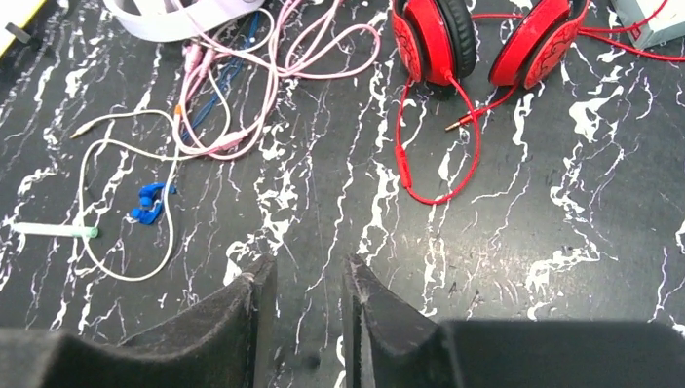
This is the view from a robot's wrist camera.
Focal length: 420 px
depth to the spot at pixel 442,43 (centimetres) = 35.7
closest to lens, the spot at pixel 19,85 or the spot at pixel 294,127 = spot at pixel 294,127
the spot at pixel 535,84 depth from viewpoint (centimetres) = 40.8
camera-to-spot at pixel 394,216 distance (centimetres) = 40.7
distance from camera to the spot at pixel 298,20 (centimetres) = 49.2
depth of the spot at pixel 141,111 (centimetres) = 51.2
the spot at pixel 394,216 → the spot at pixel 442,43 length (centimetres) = 15.8
